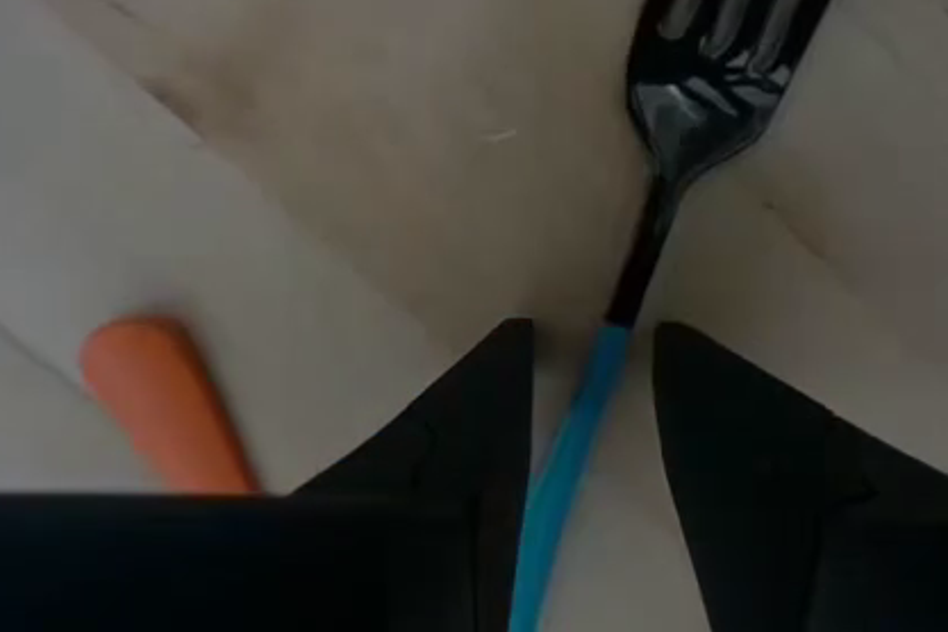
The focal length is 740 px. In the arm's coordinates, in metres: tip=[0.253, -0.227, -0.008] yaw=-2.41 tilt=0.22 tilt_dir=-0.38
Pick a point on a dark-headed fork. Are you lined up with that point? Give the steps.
Dark-headed fork: pixel (705, 69)
Spot straight below the gripper: (606, 360)
Offset right in the picture ≈ 0.013 m
Offset up in the picture ≈ 0.042 m
Picture right, in the arm's axes = (cos(yaw), sin(yaw)) = (cos(-2.41), sin(-2.41)) = (-0.744, -0.668)
Picture up, in the arm's axes = (-sin(yaw), cos(yaw)) = (0.668, -0.744)
Move = offset right × picture right + offset up × picture up = 0.013 × (-0.744, -0.668) + 0.042 × (0.668, -0.744) = (0.018, -0.040) m
Target = tip + move = (0.253, -0.227) + (0.018, -0.040) = (0.271, -0.267) m
Distance to move = √(0.018² + (-0.040)²) = 0.044 m
Lined up (within 0.02 m)? 0.044 ≥ 0.02, so no
